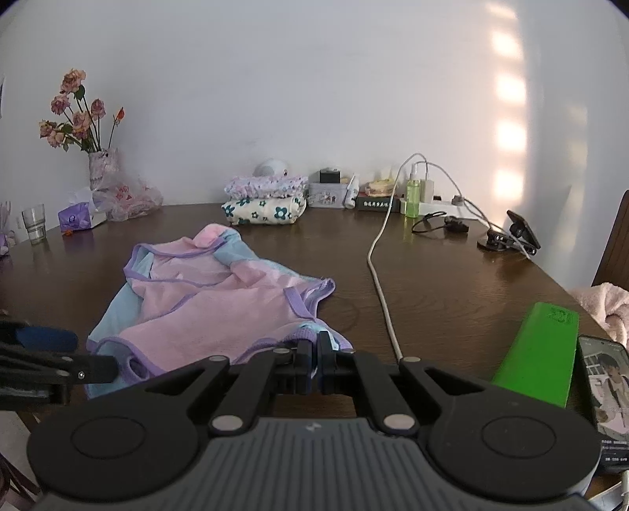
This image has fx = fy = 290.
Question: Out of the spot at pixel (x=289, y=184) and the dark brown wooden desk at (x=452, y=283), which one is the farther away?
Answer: spot at pixel (x=289, y=184)

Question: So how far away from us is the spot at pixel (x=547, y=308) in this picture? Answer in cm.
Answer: 21.8

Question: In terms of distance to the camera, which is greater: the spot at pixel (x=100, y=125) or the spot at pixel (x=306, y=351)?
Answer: spot at pixel (x=100, y=125)

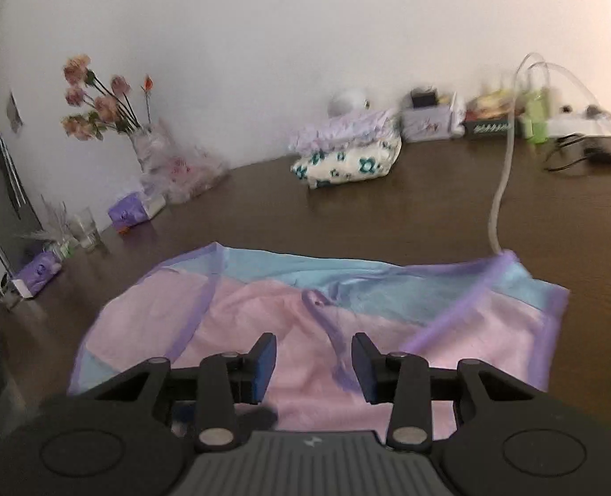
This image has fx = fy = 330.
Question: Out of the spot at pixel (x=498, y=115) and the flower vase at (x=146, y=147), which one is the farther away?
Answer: flower vase at (x=146, y=147)

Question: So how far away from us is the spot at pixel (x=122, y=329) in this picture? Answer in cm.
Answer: 35.4

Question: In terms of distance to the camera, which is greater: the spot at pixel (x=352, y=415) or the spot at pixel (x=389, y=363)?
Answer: spot at pixel (x=352, y=415)

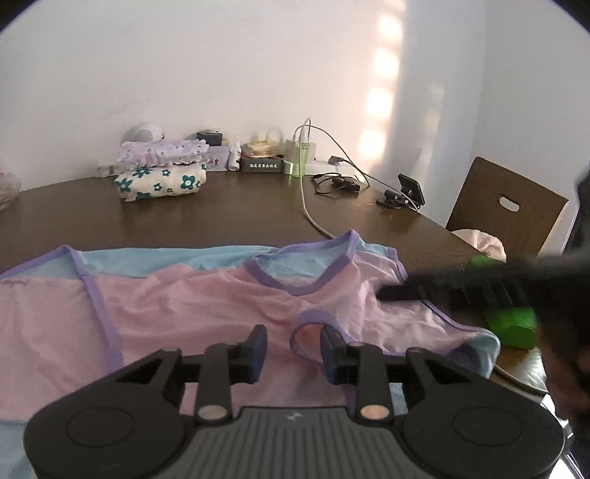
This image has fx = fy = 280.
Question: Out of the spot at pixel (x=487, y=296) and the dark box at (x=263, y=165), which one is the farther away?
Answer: dark box at (x=263, y=165)

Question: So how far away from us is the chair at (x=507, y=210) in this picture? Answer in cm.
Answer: 70.2

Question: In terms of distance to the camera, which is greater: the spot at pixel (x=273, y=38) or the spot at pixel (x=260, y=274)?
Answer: spot at pixel (x=273, y=38)

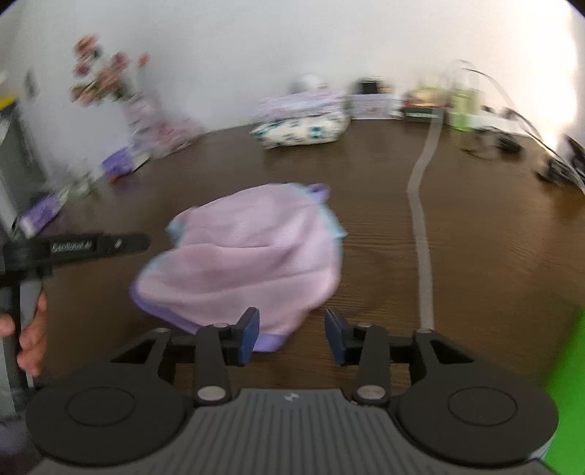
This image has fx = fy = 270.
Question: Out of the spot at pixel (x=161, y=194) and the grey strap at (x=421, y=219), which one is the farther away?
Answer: spot at pixel (x=161, y=194)

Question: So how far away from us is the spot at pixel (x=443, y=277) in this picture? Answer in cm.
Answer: 19.4

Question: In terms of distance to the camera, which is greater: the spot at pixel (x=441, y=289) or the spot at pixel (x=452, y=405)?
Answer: spot at pixel (x=441, y=289)

